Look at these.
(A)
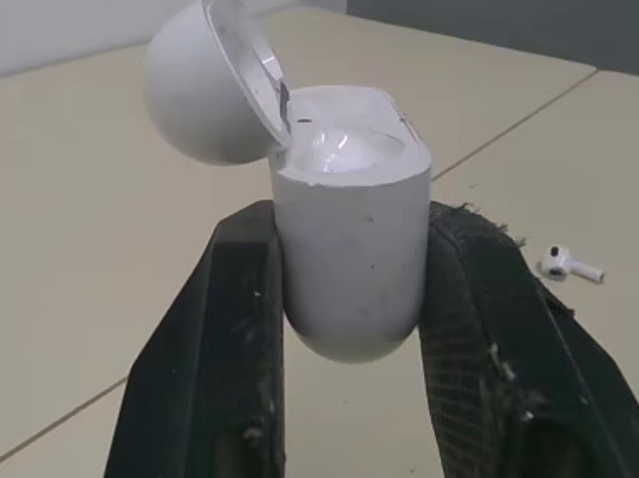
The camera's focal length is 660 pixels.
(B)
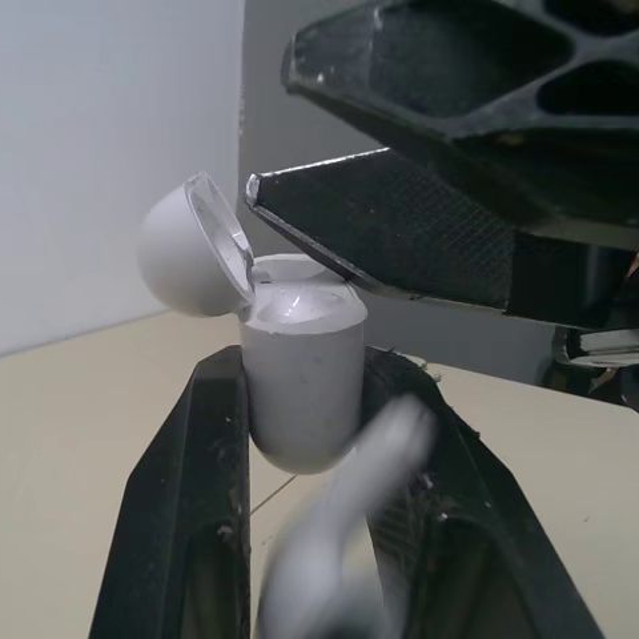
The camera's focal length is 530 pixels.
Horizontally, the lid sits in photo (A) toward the left.
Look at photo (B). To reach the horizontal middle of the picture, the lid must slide right.
